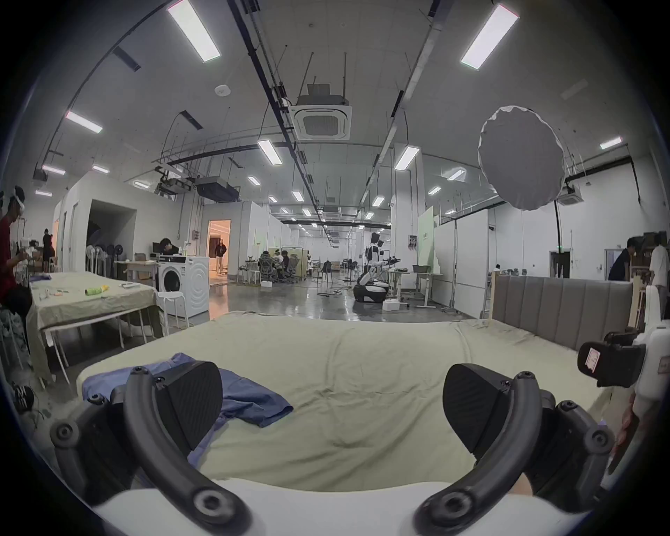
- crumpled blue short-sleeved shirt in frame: 1
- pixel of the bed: x=362, y=362
